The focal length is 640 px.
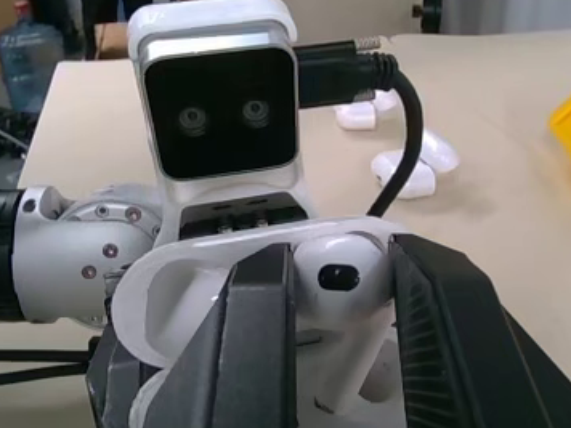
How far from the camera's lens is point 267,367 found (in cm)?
6.6

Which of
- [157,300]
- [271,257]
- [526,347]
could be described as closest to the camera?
[526,347]

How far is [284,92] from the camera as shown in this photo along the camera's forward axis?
0.577ft

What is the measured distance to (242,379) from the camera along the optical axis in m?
0.065

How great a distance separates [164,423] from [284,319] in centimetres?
1.8

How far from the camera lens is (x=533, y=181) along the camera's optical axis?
0.463 meters

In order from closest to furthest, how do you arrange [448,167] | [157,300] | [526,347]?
[526,347] → [157,300] → [448,167]

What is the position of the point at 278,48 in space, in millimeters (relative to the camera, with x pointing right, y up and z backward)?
(-2, 43, -168)

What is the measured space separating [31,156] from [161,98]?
1.329 feet

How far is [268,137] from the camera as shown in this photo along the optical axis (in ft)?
0.596

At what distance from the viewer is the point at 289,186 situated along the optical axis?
0.195 metres

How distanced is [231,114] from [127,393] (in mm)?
77

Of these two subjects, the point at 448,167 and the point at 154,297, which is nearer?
the point at 154,297

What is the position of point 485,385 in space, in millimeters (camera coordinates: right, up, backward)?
(20, -17, -63)

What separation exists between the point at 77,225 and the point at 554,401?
0.219m

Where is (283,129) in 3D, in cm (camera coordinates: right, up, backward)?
(-0.1, 2.4, -18.2)

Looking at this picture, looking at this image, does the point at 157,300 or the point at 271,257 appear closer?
the point at 271,257

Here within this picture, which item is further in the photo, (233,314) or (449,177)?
(449,177)

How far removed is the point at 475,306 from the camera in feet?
0.240

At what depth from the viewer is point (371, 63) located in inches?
7.28

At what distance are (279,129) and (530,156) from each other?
37.5 centimetres

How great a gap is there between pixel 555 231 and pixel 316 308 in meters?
0.345

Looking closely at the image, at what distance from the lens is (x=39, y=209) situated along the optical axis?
255 mm
